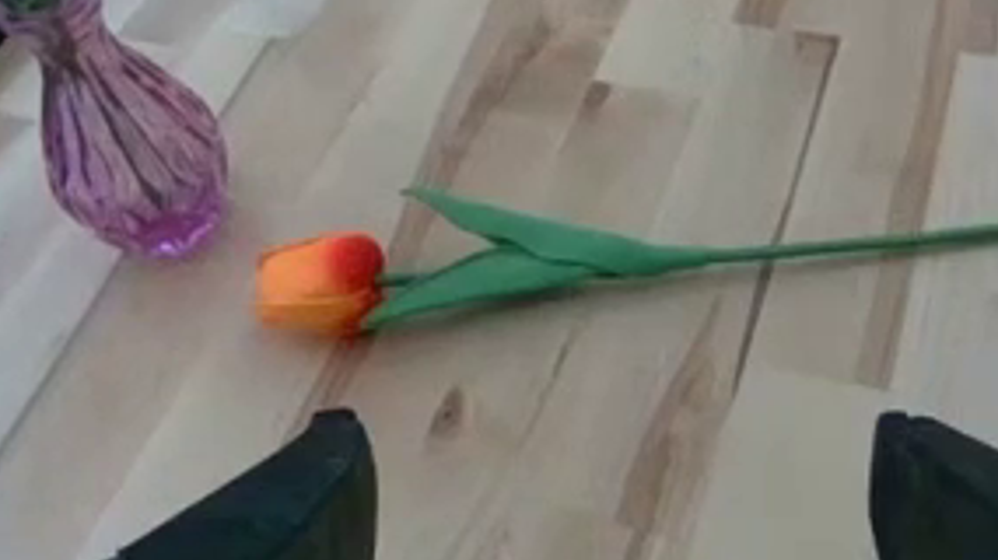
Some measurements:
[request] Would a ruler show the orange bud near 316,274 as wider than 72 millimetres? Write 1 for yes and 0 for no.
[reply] 0
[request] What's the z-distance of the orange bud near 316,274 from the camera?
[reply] 36.7 centimetres
